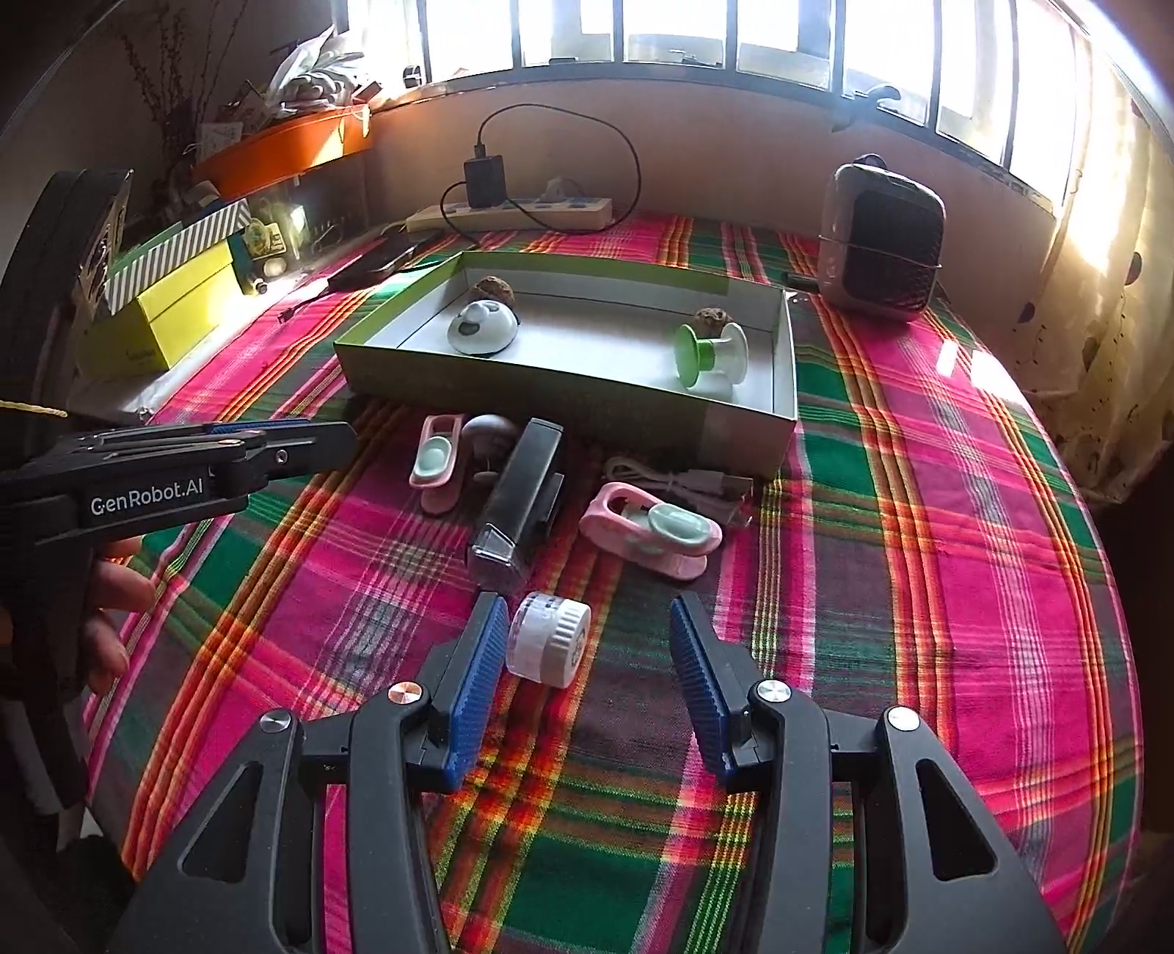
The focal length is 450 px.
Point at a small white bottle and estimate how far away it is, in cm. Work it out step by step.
Position in the image: (549, 638)
Edges: (534, 682), (559, 596)
Size in the image = √((559 - 534)² + (682 - 596)²) = 90 px
True size ≈ 2.6 cm
Distance from the camera = focal length × true size / size in the image = 450 × 2.6 / 90 = 13.0 cm
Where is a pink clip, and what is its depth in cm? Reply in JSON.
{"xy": [436, 461], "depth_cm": 17.4}
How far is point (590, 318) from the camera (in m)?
0.29
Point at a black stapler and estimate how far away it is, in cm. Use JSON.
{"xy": [517, 500], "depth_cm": 15.4}
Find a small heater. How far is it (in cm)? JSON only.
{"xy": [880, 243], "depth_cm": 26.2}
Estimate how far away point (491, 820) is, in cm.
10.5
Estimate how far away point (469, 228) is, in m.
0.47
